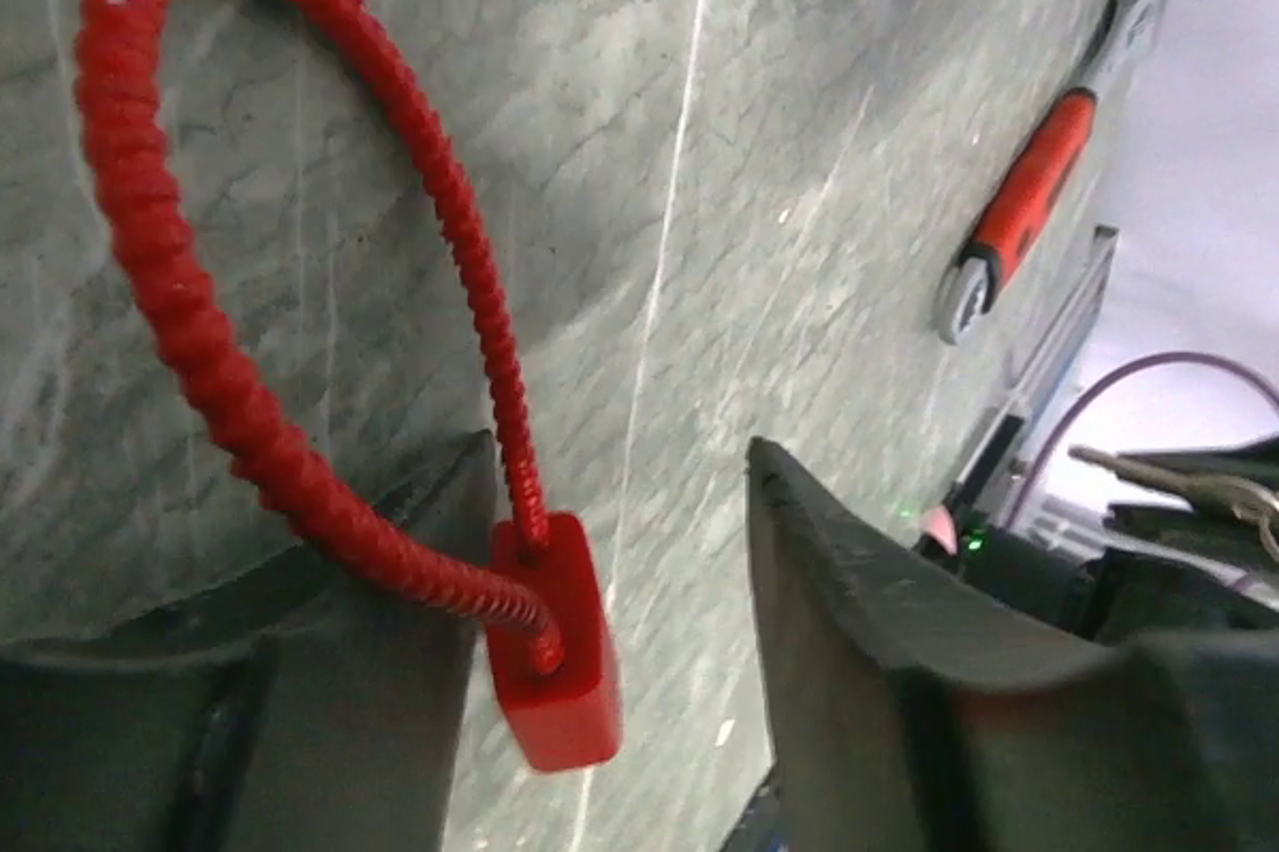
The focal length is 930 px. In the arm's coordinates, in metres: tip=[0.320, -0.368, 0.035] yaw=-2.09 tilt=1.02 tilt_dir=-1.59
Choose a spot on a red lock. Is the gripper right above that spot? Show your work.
Red lock: at (562, 707)
Where the gripper would land: (524, 413)
Offset right in the image ≈ -0.026 m (measured in the arm's xy plane; from this camera angle, the point appears right of the landing spot)
Offset up in the image ≈ -0.029 m
Image right, in the arm's axes = (cos(yaw), sin(yaw)) = (cos(-2.09), sin(-2.09)) = (-0.496, -0.868)
Image up, in the arm's axes = (-sin(yaw), cos(yaw)) = (0.868, -0.496)
Move = offset right × image right + offset up × image up = -0.026 × (-0.496, -0.868) + (-0.029) × (0.868, -0.496) = (-0.012, 0.037) m
Goal = tip + move = (0.320, -0.368) + (-0.012, 0.037) = (0.308, -0.331) m
Distance to move = √((-0.012)² + 0.037²) = 0.039 m
Lined up (within 0.02 m)? 0.039 ≥ 0.02, so no
